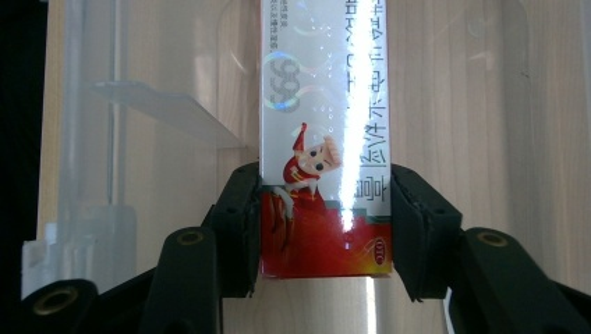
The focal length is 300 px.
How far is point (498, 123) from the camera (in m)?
0.165
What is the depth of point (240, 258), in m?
0.076
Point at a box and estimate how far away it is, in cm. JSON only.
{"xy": [325, 121], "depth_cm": 9.4}
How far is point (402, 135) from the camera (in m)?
0.164
